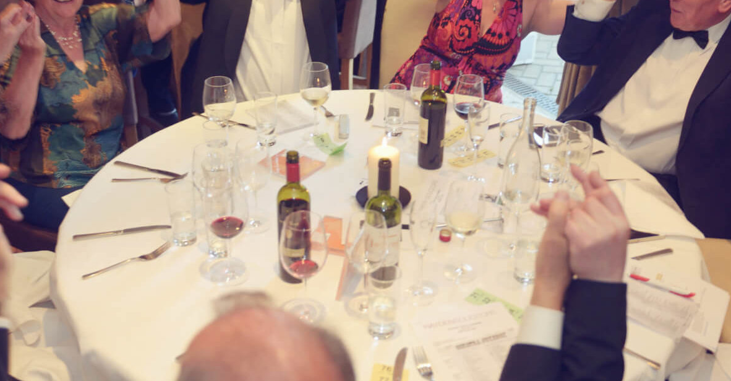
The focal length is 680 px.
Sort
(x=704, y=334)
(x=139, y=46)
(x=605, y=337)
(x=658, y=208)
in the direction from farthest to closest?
(x=139, y=46)
(x=658, y=208)
(x=704, y=334)
(x=605, y=337)

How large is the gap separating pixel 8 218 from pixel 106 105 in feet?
1.85

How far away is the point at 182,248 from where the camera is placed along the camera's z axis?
176 centimetres

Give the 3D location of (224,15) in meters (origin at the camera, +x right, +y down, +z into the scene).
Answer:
(-0.65, -0.80, 3.13)

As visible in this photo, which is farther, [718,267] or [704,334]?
[718,267]

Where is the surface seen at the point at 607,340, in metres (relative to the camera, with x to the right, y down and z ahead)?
(0.41, 0.26, 1.14)

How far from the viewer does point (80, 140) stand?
107 inches

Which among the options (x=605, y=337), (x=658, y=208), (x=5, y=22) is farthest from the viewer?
(x=5, y=22)

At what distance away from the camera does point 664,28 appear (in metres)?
2.78

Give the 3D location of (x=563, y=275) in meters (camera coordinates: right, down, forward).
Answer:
(0.36, 0.15, 1.22)

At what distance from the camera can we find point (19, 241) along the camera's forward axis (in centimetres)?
253

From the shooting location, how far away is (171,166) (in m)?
2.13

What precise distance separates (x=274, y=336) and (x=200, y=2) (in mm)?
2633

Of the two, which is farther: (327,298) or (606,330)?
(327,298)

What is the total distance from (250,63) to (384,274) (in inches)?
77.1

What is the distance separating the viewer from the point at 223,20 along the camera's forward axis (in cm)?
314

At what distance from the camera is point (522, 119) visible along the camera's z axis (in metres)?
2.32

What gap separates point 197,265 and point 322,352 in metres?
0.85

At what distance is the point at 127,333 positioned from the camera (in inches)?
58.1

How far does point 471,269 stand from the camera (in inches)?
66.8

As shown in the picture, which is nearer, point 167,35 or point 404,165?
point 404,165

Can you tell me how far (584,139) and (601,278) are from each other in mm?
1010

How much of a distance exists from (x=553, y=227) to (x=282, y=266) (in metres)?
0.68
